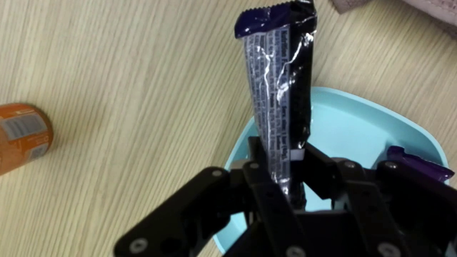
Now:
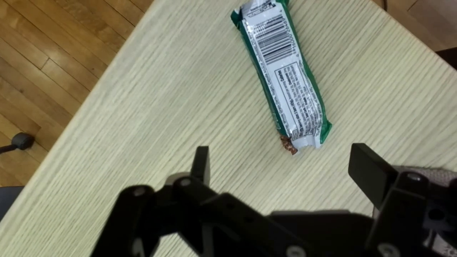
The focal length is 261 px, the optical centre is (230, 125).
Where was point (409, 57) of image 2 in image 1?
out of view
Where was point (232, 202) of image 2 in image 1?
on the gripper
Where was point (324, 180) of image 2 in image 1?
out of view
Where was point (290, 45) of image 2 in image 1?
out of view
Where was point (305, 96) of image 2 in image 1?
out of view
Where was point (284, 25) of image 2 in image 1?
out of view
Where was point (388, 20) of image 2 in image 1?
out of view
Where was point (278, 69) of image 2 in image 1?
out of view
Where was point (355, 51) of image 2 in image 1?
out of view
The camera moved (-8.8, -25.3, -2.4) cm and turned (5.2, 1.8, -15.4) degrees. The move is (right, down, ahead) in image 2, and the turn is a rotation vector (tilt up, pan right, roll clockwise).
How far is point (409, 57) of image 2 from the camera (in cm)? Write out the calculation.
In image 1: out of view, so can't triangulate
Depth ≈ 22.2 cm
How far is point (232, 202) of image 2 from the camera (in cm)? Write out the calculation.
In image 1: it moves with the camera, so can't triangulate
Depth ≈ 9.2 cm
